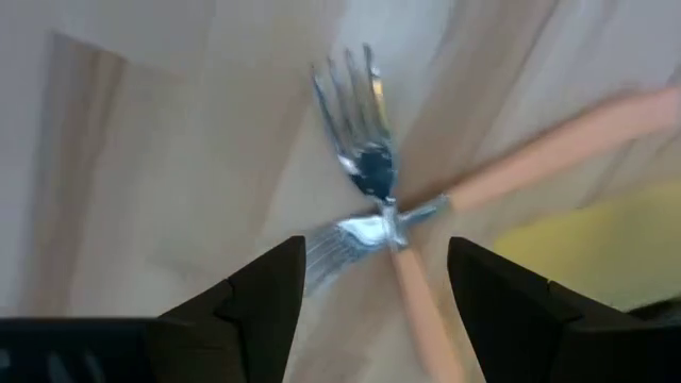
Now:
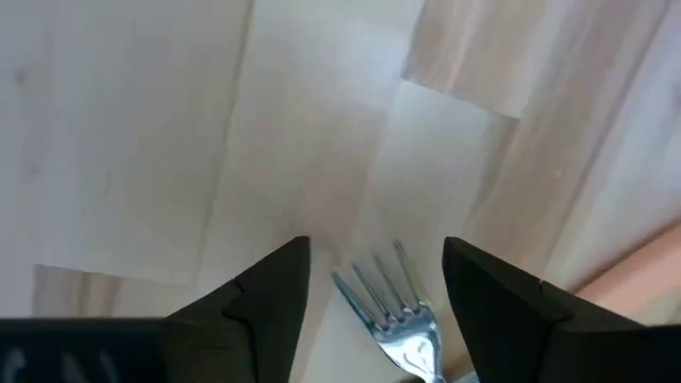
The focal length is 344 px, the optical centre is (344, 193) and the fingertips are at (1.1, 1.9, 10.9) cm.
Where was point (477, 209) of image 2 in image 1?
[444, 44]
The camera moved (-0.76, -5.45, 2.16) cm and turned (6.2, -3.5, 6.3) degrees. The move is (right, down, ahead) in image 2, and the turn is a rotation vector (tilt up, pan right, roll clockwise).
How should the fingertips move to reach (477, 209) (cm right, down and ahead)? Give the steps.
Same point in image 1: (444, 44)
Lens distortion: small
Corrected for the turn = (444, 44) rotated by (-6.2, 3.5, -6.3) degrees = (448, 73)
Shift in y = 73 − 209 = -136 px
Pixels from centre = 73 − 193 = -120 px
Depth = (focal length × move down − pixels from centre × move ahead) / shift = (344 × (-5.45) − (-120) × 2.16) / (-136) = (-1874.8 − (-259.2)) / (-136) = -1615.6 / (-136) = 11.9 cm
Right of the camera = (x − centre x) × depth / focal length = (477 − 344) × 11.9 / 344 = 4.6 cm
Down from the camera = (y − centre y) × depth / focal length = (209 − 193) × 11.9 / 344 = 0.6 cm
From the fingertips = (right, down, depth) − fingertips = (4.6, 0.6, 11.9) − (1.1, 1.9, 10.9) = (3.5, -1.3, 1.0) cm
Between the fingers? maybe
